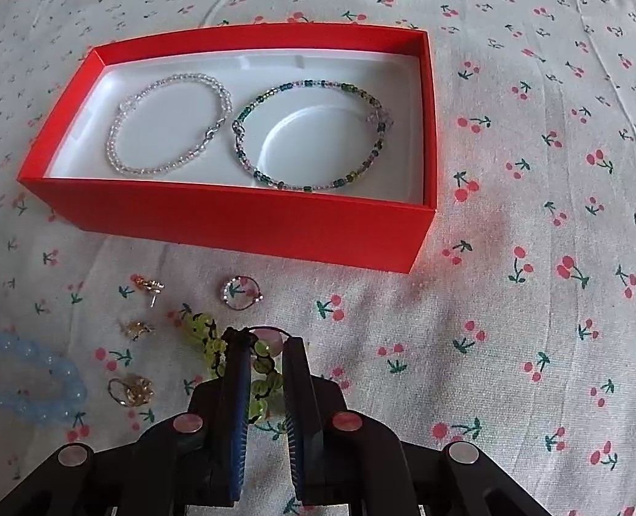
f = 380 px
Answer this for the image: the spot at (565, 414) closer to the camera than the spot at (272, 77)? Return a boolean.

True

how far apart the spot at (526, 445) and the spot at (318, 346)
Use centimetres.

9.8 centimeters.

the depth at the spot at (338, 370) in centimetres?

14.6 centimeters.

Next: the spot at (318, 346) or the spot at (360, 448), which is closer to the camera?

The spot at (360, 448).

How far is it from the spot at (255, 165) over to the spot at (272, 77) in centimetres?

5.0 centimeters.

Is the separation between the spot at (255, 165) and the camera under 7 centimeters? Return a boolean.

False

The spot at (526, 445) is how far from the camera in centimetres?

12.1 centimeters.

